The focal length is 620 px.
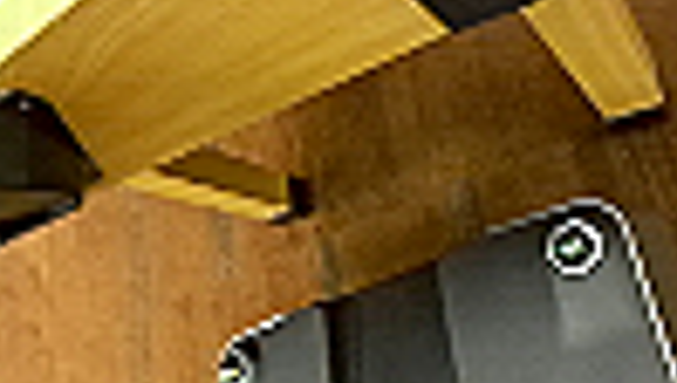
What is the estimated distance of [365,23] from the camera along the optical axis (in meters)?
0.333

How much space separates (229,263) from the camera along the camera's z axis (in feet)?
4.664

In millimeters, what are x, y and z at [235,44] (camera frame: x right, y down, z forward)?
(-54, -79, 349)

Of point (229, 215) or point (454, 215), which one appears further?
point (229, 215)

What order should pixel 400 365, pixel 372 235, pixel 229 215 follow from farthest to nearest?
pixel 229 215 → pixel 372 235 → pixel 400 365

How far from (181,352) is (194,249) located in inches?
9.57

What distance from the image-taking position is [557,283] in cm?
62.1

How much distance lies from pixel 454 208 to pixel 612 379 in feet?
1.702

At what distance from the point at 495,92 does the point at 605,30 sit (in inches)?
15.78

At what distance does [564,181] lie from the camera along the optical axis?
0.927 m

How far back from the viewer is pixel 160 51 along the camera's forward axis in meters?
0.355

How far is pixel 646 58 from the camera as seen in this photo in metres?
0.740

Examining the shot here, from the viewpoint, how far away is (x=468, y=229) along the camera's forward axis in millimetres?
1026

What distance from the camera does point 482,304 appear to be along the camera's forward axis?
676 millimetres

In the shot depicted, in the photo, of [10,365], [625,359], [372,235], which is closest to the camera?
[625,359]

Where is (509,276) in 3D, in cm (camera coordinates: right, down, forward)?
(18.9, 9.5, 66.2)

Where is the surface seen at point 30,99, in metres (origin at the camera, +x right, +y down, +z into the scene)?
(-0.180, -0.054, 0.396)

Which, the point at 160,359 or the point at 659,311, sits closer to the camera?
the point at 659,311

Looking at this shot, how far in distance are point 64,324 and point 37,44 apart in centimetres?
170.0

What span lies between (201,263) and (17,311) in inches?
36.01

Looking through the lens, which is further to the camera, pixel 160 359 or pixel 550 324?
pixel 160 359

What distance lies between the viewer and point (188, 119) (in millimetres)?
428

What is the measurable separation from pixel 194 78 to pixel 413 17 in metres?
0.136
